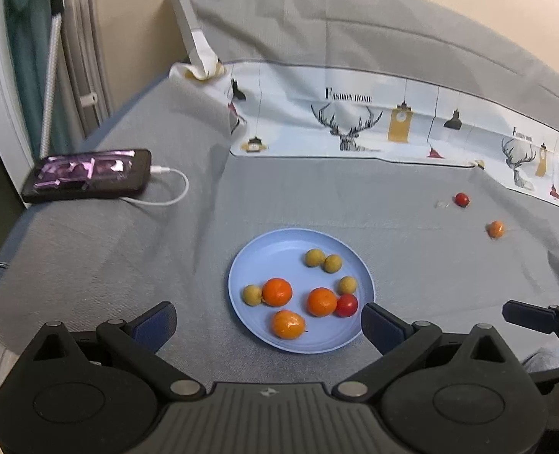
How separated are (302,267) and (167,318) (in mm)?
302

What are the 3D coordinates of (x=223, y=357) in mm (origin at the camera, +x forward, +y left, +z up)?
(300, 64, -150)

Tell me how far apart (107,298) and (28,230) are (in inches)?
4.49

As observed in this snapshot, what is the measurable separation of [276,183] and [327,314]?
29.4 centimetres

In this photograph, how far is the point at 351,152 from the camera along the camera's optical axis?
2.106 ft

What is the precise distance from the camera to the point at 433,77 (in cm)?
59.4

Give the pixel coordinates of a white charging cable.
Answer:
(187, 186)

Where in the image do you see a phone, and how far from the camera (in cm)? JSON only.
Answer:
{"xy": [89, 174], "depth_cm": 26.2}

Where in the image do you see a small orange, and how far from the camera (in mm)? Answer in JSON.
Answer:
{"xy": [495, 229], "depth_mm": 502}

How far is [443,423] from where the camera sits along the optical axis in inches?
1.64

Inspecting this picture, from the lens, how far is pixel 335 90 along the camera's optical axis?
2.089ft

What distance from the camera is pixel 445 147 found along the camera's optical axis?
0.699m

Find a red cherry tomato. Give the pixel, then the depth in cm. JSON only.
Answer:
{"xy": [347, 305], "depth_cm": 35.0}

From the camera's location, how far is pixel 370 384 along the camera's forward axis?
0.198 feet

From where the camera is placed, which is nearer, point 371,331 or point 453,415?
point 453,415

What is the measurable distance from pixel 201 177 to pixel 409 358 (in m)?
0.382

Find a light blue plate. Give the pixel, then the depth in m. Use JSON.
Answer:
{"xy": [279, 244], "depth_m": 0.428}

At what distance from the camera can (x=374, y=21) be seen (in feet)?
1.748

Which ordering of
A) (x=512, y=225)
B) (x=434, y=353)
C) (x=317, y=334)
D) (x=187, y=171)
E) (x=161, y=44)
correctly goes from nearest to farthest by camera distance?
1. (x=434, y=353)
2. (x=317, y=334)
3. (x=187, y=171)
4. (x=512, y=225)
5. (x=161, y=44)

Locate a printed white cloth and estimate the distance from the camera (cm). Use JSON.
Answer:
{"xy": [394, 126], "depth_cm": 69.3}

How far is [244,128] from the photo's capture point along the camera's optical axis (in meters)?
0.656

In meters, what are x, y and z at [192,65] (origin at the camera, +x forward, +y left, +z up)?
(0.469, 0.166, 0.312)

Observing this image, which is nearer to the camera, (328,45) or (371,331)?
(371,331)
